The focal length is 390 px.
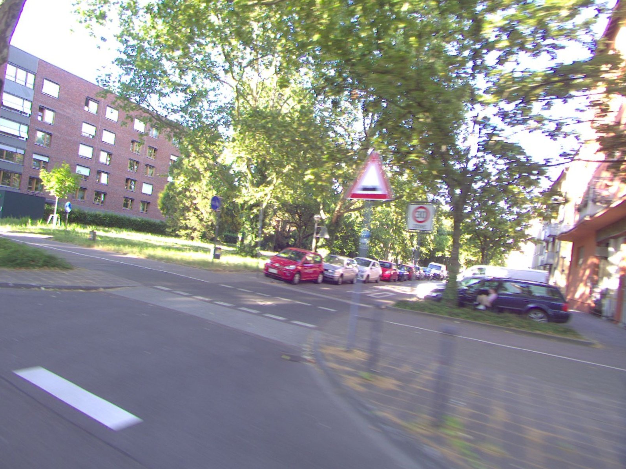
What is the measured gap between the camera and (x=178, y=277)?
41.5 ft

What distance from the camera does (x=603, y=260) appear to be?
22077mm

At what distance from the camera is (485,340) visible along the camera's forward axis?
907cm

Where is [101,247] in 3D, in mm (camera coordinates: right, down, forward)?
(-10991, 644, 19542)

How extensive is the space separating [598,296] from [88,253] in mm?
24692

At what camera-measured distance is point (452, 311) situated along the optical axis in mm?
12145

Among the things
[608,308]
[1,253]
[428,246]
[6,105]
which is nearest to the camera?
[1,253]

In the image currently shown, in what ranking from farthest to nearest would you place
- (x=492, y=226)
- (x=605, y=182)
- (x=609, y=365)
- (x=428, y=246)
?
(x=428, y=246) > (x=492, y=226) > (x=605, y=182) > (x=609, y=365)

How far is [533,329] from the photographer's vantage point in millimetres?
11122

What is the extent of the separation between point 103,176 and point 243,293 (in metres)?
57.3

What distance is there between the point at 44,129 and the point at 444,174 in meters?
55.5

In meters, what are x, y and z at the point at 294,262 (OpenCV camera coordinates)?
(-0.84, 1.21, 16.95)

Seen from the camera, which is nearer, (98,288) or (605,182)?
(98,288)

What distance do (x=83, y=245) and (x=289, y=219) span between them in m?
25.2

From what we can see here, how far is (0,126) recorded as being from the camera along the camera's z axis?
45673mm

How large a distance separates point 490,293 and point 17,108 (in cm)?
5707

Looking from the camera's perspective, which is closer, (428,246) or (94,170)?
(94,170)

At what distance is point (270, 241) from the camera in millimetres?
54646

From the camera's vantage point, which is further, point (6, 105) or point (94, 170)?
point (94, 170)

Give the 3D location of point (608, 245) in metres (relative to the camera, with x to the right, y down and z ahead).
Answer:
(16.18, 0.61, 22.05)

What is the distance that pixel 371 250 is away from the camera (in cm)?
6766

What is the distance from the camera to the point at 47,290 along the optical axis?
26.5ft

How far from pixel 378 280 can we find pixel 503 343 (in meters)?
17.5
